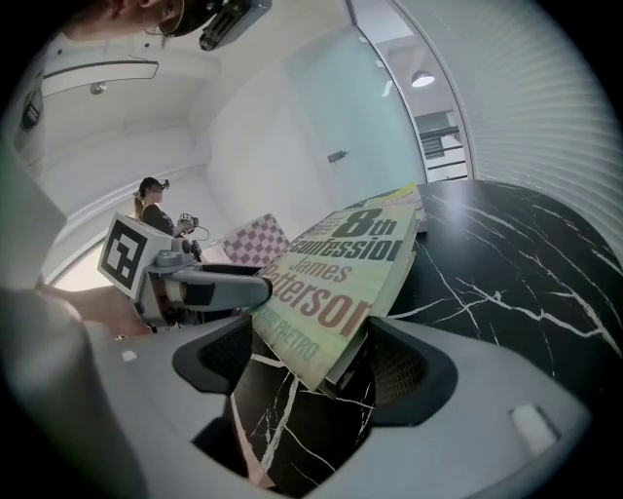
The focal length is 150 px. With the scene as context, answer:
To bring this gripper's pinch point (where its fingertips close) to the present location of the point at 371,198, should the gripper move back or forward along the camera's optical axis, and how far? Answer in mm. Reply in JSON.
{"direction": "forward", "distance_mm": 445}

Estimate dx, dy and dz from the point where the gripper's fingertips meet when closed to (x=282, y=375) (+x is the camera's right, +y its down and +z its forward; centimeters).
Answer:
(-2.8, 10.0, 3.3)

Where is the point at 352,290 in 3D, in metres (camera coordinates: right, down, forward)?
(0.025, 0.027, 0.086)

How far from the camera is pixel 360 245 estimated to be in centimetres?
11.3

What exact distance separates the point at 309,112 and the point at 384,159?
3.047 ft

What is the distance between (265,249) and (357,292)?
1.41 metres

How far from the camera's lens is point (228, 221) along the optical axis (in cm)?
266.0

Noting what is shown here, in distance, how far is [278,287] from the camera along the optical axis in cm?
13.0

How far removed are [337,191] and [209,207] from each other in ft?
7.69

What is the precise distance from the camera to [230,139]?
1.73m

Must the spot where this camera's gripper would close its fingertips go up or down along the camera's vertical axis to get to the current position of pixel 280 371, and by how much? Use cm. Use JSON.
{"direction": "down", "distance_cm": 9.9}

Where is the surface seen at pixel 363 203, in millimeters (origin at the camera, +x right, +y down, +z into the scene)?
(200, -167, 543)

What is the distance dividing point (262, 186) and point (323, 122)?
117.1cm

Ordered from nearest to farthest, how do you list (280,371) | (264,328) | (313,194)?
1. (264,328)
2. (280,371)
3. (313,194)

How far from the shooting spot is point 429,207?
31.6 centimetres

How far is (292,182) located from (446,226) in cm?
179.2

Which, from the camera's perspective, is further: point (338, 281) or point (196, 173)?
point (196, 173)

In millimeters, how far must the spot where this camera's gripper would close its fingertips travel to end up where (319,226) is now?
94

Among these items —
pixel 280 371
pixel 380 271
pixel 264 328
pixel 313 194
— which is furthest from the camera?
pixel 313 194

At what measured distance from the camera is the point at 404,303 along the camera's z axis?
0.15m

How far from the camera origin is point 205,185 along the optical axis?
2350 mm

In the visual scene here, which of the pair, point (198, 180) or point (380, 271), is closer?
point (380, 271)

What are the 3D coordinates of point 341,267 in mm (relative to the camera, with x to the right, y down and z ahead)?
(21, 15, 104)

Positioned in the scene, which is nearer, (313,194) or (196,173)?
(313,194)

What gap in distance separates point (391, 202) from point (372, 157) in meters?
1.23

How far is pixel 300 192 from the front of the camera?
180.2 cm

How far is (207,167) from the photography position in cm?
215.2
